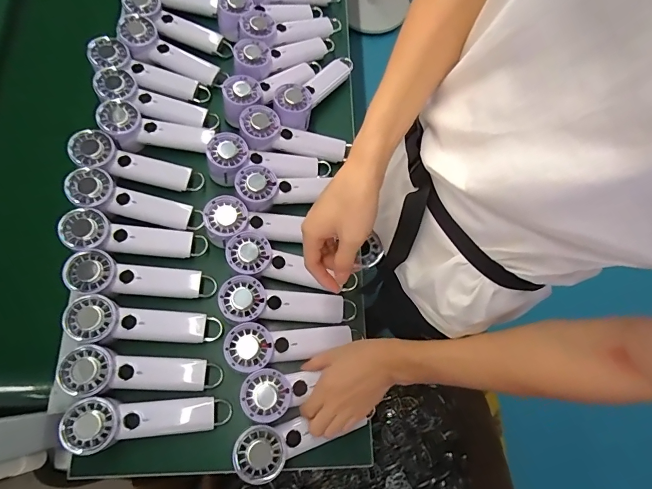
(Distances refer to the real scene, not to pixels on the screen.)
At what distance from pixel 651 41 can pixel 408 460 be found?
41.45 inches

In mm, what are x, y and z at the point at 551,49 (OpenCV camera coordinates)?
(140, -121, 248)

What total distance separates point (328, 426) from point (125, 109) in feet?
1.814

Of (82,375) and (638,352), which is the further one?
(82,375)

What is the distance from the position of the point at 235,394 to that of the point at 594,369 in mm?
427

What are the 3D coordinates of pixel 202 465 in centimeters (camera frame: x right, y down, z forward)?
(-16.4, 29.2, 52.9)

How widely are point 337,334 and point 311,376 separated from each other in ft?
0.242

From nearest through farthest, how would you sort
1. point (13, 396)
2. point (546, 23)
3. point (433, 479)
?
point (546, 23)
point (13, 396)
point (433, 479)

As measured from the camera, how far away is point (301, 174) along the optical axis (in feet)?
2.116

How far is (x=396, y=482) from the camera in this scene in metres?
1.000

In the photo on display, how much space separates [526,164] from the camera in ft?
0.916

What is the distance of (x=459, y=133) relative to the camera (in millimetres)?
351

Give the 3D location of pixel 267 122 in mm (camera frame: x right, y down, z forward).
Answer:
(-94, -194, 639)

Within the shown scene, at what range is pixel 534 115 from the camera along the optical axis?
0.275 meters

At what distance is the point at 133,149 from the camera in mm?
660

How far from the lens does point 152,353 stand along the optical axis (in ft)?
1.793

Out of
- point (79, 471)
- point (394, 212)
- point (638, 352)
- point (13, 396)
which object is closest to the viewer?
point (638, 352)

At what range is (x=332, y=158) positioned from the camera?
67.4 cm

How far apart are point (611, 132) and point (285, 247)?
1.471 ft

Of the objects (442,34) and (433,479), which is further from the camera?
(433,479)

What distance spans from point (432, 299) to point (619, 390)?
17.5cm

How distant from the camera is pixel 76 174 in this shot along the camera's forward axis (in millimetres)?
576

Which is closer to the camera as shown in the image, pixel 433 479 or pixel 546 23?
pixel 546 23
